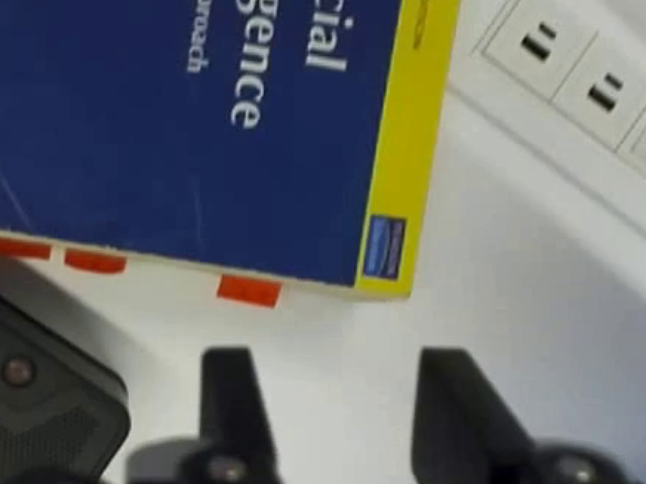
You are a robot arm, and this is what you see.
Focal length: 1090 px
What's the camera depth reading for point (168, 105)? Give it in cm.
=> 43.2 cm.
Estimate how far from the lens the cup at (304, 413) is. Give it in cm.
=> No cup in view.
